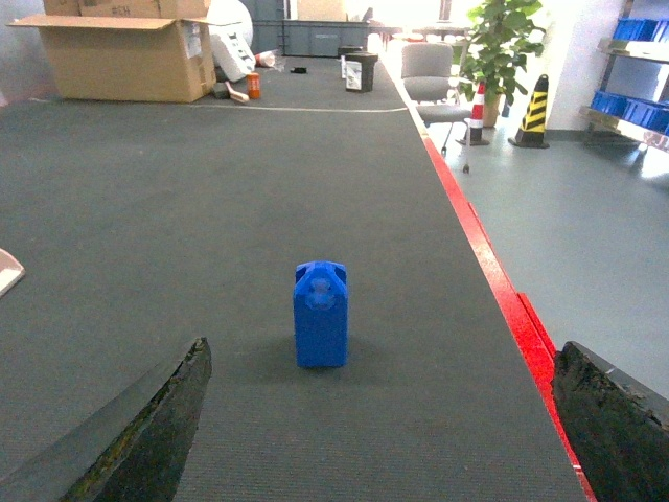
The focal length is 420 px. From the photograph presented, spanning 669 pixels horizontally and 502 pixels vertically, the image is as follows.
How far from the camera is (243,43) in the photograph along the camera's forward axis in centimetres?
194.8

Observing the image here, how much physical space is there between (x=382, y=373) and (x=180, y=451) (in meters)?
0.30

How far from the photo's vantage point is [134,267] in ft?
1.71

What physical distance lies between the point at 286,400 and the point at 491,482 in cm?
16.6

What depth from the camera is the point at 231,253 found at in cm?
55.6

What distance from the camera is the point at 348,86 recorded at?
5.449 ft

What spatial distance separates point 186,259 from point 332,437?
32.6 centimetres

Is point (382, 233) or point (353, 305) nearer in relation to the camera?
point (353, 305)

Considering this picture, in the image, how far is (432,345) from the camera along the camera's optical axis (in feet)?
1.34

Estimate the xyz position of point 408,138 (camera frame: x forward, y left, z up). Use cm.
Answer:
(106.3, -16.9, 30.9)

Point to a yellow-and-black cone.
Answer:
[533,109]

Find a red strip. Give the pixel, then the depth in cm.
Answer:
(491, 263), 55.2 cm

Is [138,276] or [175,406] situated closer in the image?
[175,406]

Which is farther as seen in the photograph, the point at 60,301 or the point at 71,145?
the point at 71,145

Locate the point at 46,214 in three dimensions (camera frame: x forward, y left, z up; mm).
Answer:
(650, 466, 70)

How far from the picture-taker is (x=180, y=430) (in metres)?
0.08

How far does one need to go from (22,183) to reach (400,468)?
0.84m

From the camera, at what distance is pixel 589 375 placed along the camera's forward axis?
0.09 meters

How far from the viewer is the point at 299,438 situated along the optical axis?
31.6 centimetres
